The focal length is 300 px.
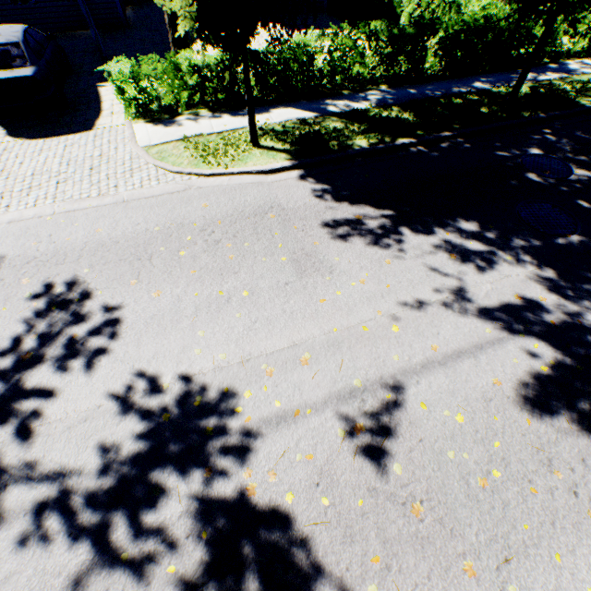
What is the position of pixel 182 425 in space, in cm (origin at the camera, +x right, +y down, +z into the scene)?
(-142, 163, 371)

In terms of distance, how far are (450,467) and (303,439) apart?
1.74 m

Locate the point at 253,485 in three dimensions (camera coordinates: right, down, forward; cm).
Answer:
(-48, 215, 335)

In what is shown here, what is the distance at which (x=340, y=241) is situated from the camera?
5645 millimetres

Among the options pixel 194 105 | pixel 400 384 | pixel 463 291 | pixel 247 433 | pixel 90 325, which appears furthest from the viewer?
pixel 194 105

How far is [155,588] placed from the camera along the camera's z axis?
2863 millimetres

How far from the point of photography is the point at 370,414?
150 inches

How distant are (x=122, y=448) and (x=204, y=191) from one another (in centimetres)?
507

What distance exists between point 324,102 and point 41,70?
25.2 ft

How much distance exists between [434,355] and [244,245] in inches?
146

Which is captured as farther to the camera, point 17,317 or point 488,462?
point 17,317

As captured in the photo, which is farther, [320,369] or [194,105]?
[194,105]

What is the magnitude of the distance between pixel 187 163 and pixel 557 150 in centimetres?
931

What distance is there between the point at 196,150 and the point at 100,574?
25.3ft

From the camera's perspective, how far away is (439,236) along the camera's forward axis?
5719 mm

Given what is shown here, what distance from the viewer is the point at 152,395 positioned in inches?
154

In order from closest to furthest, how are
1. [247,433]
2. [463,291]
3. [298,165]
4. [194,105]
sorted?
[247,433] → [463,291] → [298,165] → [194,105]

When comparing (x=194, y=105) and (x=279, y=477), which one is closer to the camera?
(x=279, y=477)

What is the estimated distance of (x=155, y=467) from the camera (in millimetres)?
3447

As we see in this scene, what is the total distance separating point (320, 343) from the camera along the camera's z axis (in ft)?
14.4

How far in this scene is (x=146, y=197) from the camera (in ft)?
20.9

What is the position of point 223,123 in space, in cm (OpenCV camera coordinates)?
(-198, -476, 817)

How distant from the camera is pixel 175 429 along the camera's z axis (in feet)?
12.1
